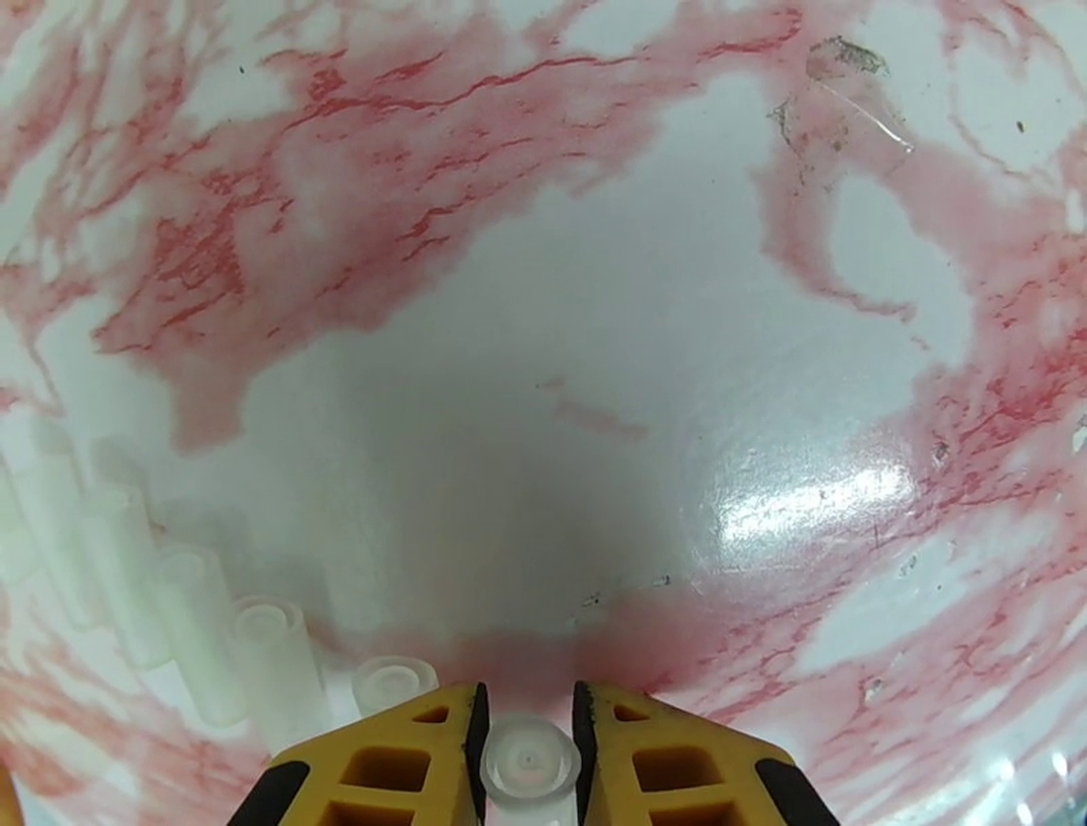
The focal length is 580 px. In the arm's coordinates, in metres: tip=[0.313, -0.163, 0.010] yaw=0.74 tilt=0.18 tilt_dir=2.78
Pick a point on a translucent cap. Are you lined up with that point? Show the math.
Translucent cap: at (386, 681)
Going straight down, the gripper lands at: (545, 703)
Offset right in the image ≈ -0.029 m
Offset up in the image ≈ -0.002 m
Image right, in the arm's axes = (cos(yaw), sin(yaw)) = (cos(0.74), sin(0.74)) = (0.738, 0.674)
Image up, in the arm's axes = (-sin(yaw), cos(yaw)) = (-0.674, 0.738)
Move = offset right * image right + offset up * image up = -0.029 * (0.738, 0.674) + (-0.002) * (-0.674, 0.738) = (-0.020, -0.021) m
Target = tip + move = (0.313, -0.163) + (-0.020, -0.021) = (0.293, -0.184) m
Distance to move = sqrt((-0.020)^2 + (-0.021)^2) = 0.029 m
Lined up (within 0.02 m)? 0.029 >= 0.02, so no
